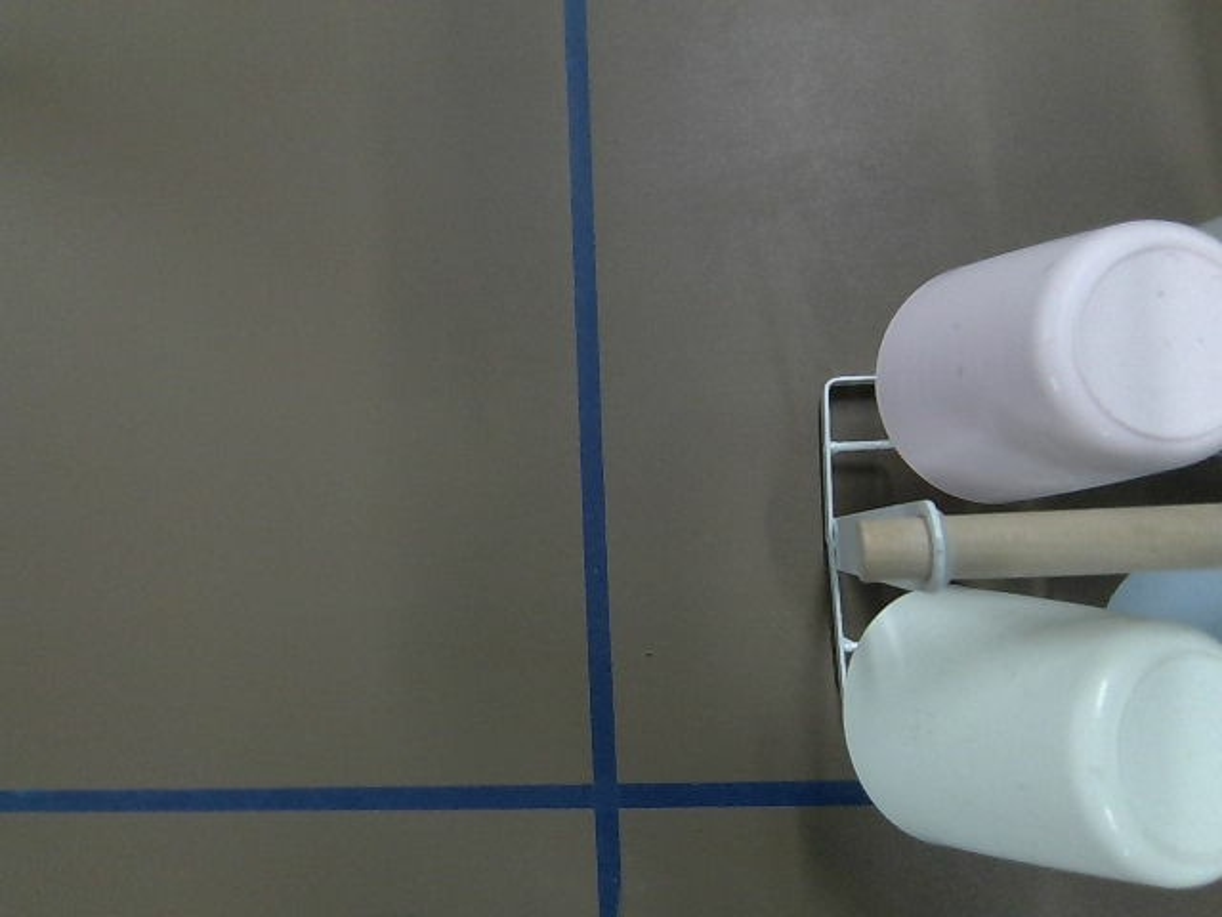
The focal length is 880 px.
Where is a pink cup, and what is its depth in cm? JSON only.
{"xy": [1070, 365], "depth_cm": 19.9}
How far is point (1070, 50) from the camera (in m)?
0.360
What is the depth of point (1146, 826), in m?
0.185
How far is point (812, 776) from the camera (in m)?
0.352
